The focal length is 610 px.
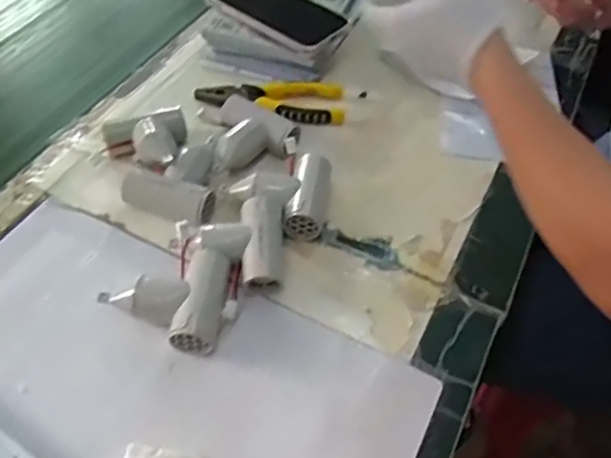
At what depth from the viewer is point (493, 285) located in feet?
1.68

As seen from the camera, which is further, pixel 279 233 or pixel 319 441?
pixel 279 233

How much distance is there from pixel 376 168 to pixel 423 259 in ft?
0.36

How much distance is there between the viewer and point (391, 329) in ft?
1.58

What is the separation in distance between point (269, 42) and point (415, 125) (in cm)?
17.9

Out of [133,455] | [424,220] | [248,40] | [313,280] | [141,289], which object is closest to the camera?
[133,455]

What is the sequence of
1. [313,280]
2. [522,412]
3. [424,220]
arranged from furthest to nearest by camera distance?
1. [522,412]
2. [424,220]
3. [313,280]

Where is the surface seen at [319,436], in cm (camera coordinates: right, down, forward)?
(1.0, 14.5, 42.7)

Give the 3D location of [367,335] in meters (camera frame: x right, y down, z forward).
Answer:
(0.048, 0.083, 0.477)

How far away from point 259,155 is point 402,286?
0.621 feet

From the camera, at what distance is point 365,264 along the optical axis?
51.9cm

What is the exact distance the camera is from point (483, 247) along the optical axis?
54.4 centimetres

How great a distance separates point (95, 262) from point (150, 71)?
0.867 feet

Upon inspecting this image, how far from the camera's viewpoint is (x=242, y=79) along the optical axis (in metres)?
0.66

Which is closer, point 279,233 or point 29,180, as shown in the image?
point 279,233

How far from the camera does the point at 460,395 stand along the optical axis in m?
0.45

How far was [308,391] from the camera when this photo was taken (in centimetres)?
44.6

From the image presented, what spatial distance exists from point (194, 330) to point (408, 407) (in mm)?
164

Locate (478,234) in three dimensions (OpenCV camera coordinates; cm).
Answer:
(15.6, 0.5, 55.1)

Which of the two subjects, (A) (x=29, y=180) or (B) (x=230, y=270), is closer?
(B) (x=230, y=270)

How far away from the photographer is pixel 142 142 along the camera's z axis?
21.82 inches

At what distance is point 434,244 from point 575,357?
0.703 ft

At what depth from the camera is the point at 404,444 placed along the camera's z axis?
1.382 feet
